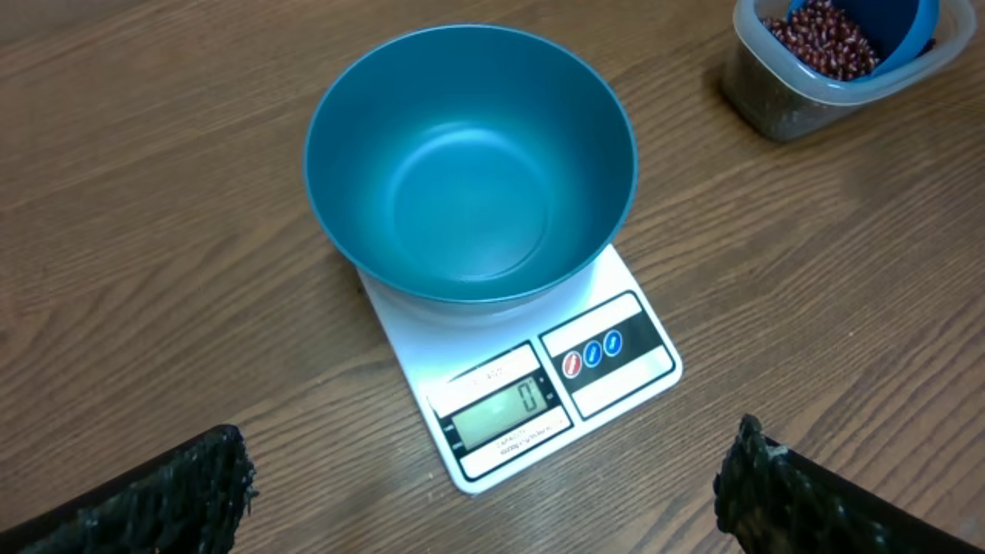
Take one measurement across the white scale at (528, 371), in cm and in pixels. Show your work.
Actual size ≈ 15.0 cm
Opposite edges: (411, 388), (635, 283)
Size in pixels = √((635 − 411)² + (388 − 283)²) = 247 px
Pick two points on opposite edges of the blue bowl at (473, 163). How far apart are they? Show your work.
Actual size ≈ 16.5 cm
Opposite edges: (305, 163), (637, 163)
Size in pixels = 637 − 305 = 332 px
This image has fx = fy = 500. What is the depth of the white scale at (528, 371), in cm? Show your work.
Depth = focal length × actual size ÷ size in pixels = 500 × 15.0 ÷ 247 = 30.4 cm
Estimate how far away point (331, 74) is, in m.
0.395
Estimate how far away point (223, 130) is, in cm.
37.1
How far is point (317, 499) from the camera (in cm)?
27.6
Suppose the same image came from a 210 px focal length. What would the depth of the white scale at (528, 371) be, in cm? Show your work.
Depth = focal length × actual size ÷ size in pixels = 210 × 15.0 ÷ 247 = 12.8 cm
